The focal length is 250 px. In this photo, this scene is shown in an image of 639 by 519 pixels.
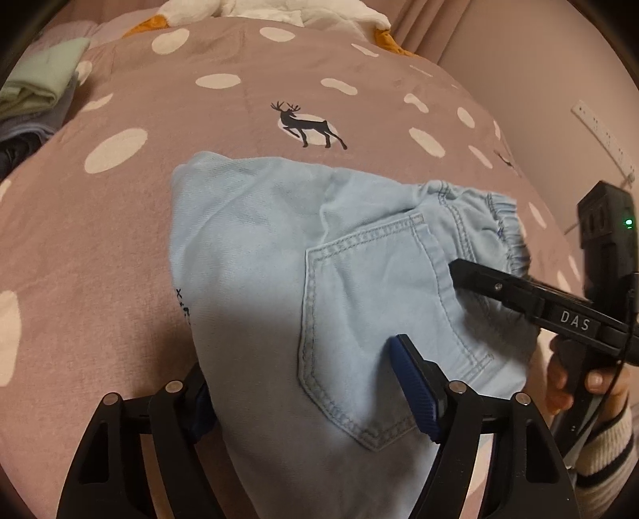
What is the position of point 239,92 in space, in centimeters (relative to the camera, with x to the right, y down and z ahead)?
(-10.2, -23.3, 24.3)

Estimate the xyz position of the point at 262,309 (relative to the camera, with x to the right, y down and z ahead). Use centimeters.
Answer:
(-2.2, 1.4, 9.4)

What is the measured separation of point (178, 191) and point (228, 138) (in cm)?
12.2

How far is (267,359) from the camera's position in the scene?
8.9 centimetres

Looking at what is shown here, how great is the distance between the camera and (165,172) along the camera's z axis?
0.150m

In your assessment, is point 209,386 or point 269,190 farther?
point 269,190

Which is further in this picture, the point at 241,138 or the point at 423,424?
the point at 241,138

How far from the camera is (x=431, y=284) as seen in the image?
0.134 metres

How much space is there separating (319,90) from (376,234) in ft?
1.032

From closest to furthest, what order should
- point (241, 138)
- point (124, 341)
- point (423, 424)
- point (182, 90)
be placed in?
point (423, 424), point (124, 341), point (241, 138), point (182, 90)

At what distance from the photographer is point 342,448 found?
8.6cm

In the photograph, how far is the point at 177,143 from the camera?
0.556 ft

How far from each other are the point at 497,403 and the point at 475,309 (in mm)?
91

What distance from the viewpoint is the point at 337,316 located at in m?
0.107

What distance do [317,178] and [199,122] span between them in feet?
0.560

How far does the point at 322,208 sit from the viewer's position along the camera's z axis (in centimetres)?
12.1

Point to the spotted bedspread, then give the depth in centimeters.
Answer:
[120,248], 11.3 centimeters

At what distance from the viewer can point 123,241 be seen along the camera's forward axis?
4.56 inches
